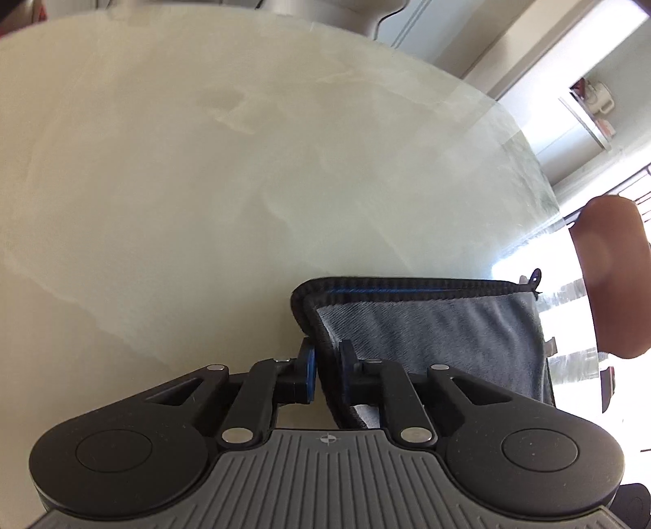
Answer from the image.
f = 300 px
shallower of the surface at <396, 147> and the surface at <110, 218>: the surface at <110, 218>
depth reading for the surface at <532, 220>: 0.36 m
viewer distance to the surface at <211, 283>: 0.17 m
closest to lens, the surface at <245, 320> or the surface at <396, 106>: the surface at <245, 320>
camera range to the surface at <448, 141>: 0.33 m
